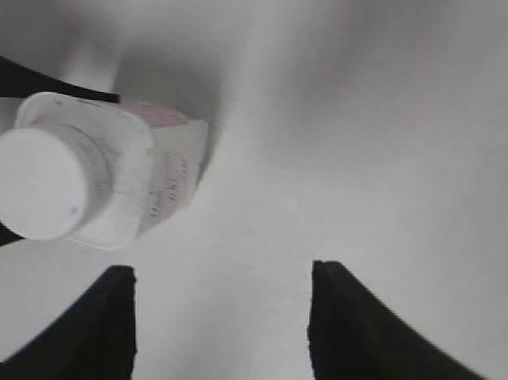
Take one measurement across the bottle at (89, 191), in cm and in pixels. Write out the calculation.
True size ~ 5.5 cm
Edge pixels: (83, 243), (101, 102)
Size in pixels = sqrt((101 - 83)**2 + (243 - 102)**2) = 142 px
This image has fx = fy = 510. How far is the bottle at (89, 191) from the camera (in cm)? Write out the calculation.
Distance from the camera = focal length * true size / size in pixels = 510 * 5.5 / 142 = 19.8 cm
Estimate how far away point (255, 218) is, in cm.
28.6
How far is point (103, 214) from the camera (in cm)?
18.6
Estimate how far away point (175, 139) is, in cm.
22.2
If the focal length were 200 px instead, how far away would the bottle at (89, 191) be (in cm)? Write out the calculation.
Distance from the camera = focal length * true size / size in pixels = 200 * 5.5 / 142 = 7.7 cm
